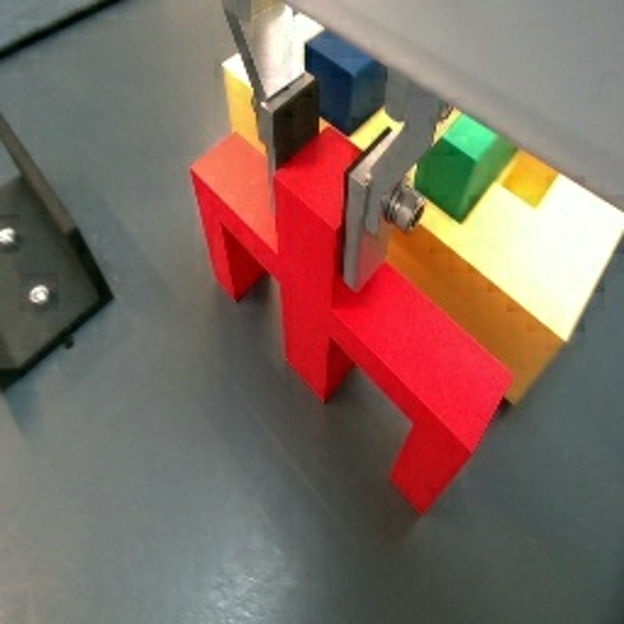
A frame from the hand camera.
Operator: Depth to the spot at pixel (237, 157), please.
[A] 0.200 m [B] 0.099 m [C] 0.402 m
Robot: A
Operator: Now find how far the spot at pixel (237, 157) is from the spot at pixel (537, 517).
[A] 0.395 m [B] 0.200 m
Robot: B
Operator: depth from camera for the spot at pixel (598, 571)
[A] 0.169 m [B] 0.241 m [C] 0.119 m [D] 0.083 m
Robot: A
Operator: Say which is more distant from the camera: the spot at pixel (91, 152) or the spot at pixel (405, 500).
[A] the spot at pixel (405, 500) [B] the spot at pixel (91, 152)
Robot: B
Operator: Is the camera more than 0.1 m away from the spot at pixel (330, 388)?
[A] No [B] Yes
Robot: B
